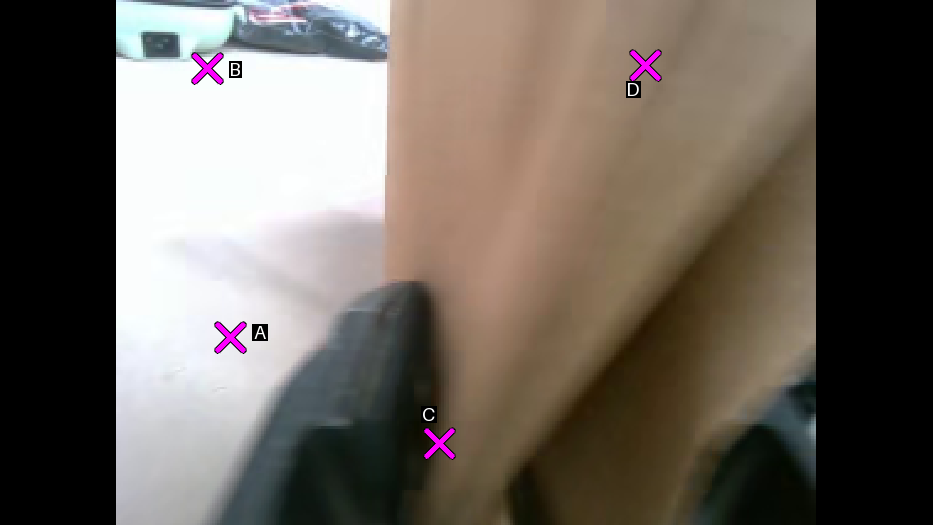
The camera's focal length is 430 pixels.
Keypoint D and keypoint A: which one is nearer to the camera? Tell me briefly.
Keypoint D is nearer.
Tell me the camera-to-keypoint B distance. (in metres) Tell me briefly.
Close to 0.365 m.
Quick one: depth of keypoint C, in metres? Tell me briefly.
That's 0.068 m.
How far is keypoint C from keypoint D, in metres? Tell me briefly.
It's about 0.067 m.
